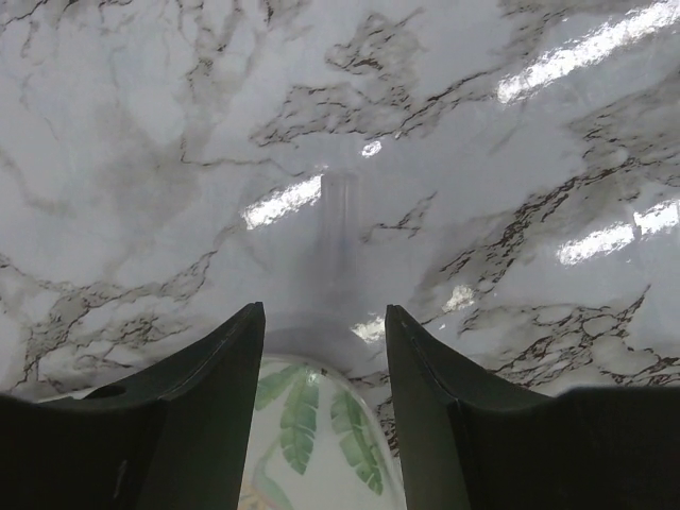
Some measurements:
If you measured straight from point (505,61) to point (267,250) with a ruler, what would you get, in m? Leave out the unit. 0.115
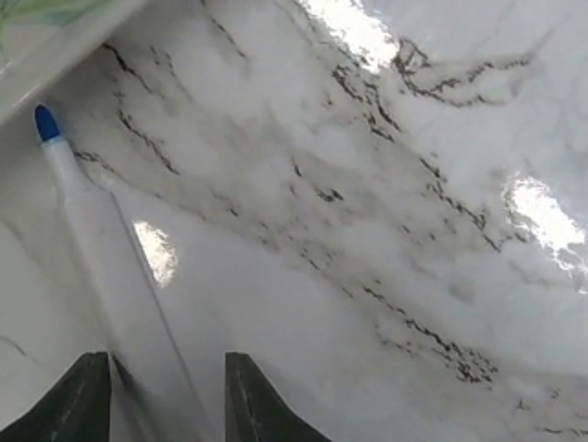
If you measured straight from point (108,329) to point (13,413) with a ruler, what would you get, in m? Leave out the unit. 0.032
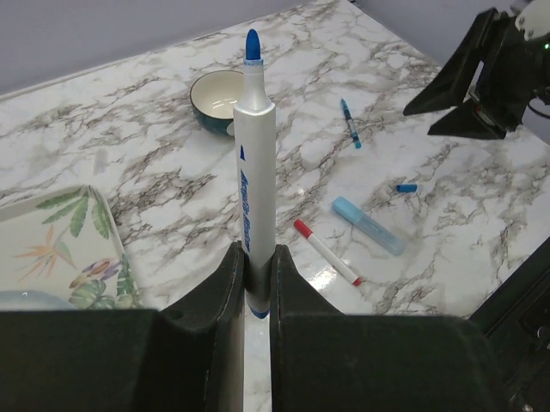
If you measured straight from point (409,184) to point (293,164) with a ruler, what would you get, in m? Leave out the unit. 0.189
